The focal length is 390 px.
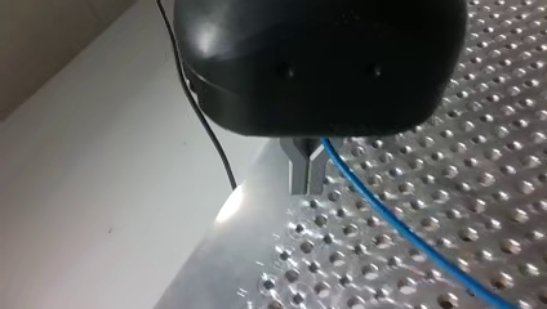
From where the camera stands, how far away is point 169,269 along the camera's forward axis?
3.617ft

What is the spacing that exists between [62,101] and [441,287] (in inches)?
83.29

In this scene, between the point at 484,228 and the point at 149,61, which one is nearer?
the point at 484,228

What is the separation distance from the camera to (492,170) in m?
0.236

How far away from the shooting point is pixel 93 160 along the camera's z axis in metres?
1.548

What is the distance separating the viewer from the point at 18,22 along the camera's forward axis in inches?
74.87

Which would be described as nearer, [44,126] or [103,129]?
[103,129]

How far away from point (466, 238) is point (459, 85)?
0.127 meters

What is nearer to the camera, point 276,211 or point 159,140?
point 276,211

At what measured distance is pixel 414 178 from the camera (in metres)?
0.248

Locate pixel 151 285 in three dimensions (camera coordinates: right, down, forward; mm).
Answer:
(-349, 328, 1086)

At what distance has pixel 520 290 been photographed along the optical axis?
0.190 metres

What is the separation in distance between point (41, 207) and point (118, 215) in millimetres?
371

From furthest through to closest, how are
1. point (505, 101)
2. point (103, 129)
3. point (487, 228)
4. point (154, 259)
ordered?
1. point (103, 129)
2. point (154, 259)
3. point (505, 101)
4. point (487, 228)

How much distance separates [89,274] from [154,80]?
3.174ft

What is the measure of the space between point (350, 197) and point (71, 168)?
1.563 meters

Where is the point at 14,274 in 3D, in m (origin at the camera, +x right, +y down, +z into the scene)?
(-0.854, 0.352, 1.272)

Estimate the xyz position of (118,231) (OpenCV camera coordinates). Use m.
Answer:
(-0.511, 0.206, 1.257)

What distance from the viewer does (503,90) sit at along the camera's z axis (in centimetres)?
27.3

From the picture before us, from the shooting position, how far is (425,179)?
247mm

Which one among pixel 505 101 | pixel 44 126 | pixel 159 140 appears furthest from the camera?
pixel 44 126

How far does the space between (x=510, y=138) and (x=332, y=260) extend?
0.447 feet

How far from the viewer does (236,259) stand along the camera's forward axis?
24.8 centimetres
